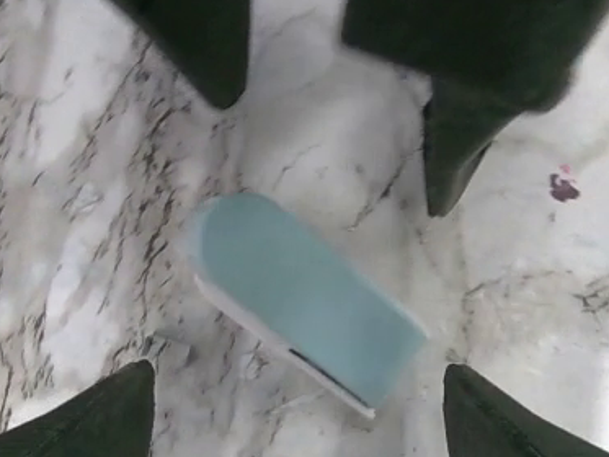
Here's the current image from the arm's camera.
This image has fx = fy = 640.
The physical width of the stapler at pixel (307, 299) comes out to 0.03 m.
